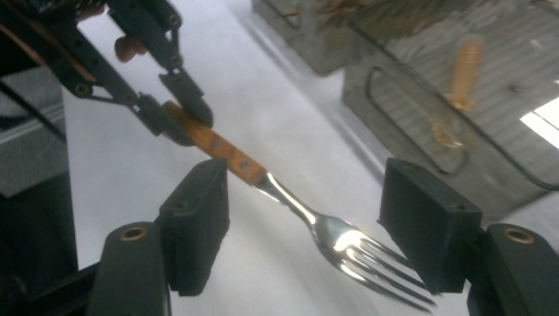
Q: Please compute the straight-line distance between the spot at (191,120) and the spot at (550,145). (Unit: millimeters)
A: 265
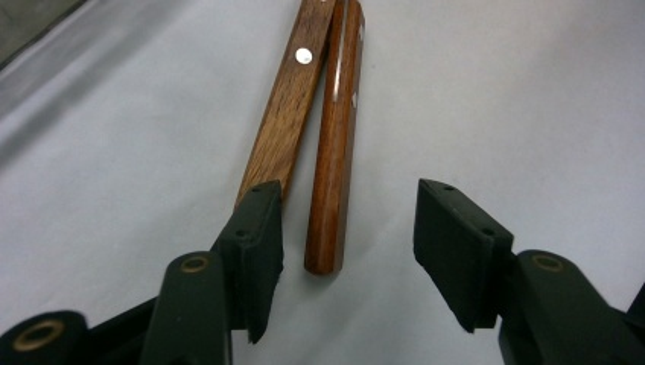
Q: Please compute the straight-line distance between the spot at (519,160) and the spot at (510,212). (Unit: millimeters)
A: 23
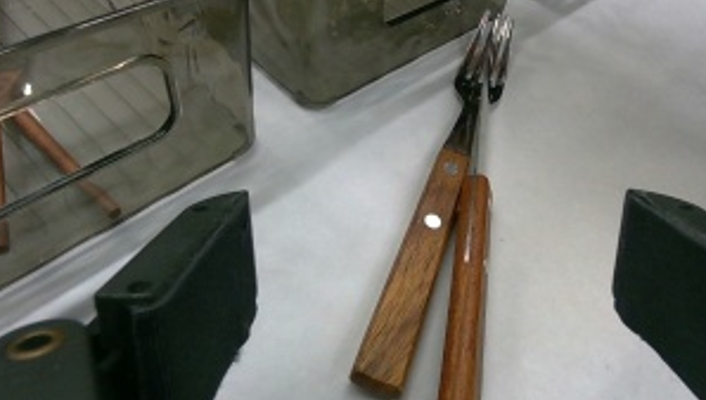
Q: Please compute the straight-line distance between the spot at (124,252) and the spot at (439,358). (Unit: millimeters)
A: 109
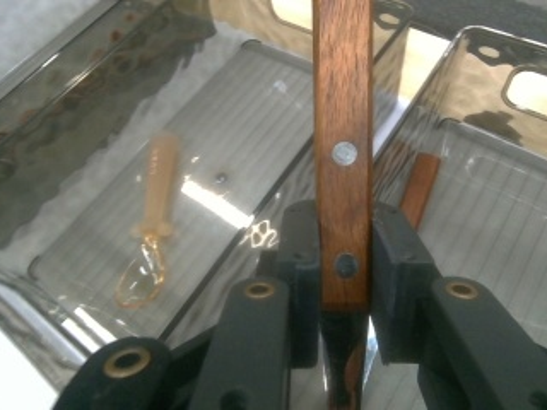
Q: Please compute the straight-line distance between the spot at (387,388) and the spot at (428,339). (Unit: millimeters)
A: 150
